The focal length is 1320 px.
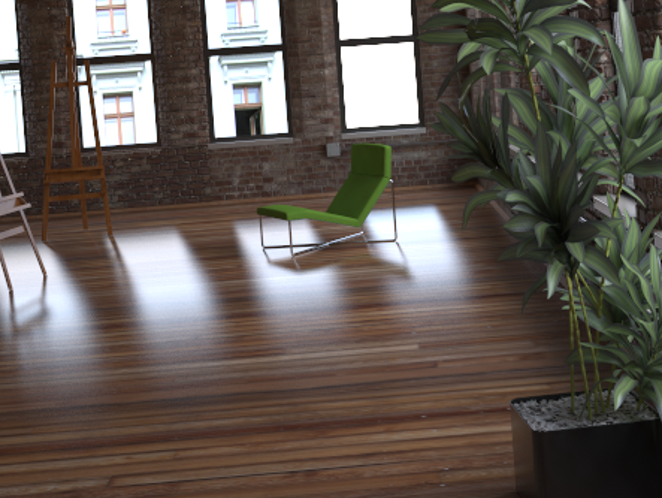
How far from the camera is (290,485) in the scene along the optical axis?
4.91 m

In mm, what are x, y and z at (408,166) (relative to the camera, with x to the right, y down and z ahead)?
(873, -922, 14884)

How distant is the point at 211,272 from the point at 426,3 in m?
5.77

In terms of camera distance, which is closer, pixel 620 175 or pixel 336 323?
pixel 620 175

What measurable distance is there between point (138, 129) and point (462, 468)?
421 inches

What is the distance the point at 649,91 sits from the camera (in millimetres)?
3839

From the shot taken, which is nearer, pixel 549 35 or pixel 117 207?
pixel 549 35

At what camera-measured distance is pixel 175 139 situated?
14905 mm

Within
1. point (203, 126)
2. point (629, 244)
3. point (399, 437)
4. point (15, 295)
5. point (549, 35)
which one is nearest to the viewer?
point (549, 35)

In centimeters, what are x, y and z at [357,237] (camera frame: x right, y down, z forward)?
(23, -11, 1136)

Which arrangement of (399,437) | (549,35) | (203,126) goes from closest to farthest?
(549,35), (399,437), (203,126)

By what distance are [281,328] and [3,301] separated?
268 centimetres

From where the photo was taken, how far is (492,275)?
888 centimetres

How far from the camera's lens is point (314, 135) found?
14.9 metres

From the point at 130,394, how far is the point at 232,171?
858 cm

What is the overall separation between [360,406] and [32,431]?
142 cm

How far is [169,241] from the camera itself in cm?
1209

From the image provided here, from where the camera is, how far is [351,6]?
14.8 metres

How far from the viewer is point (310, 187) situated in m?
14.9

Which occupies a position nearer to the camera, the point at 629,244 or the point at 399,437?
the point at 629,244

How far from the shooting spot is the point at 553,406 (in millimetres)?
4552

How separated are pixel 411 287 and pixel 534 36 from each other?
192 inches

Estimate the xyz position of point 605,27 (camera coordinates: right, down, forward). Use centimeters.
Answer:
(145, -116, 685)
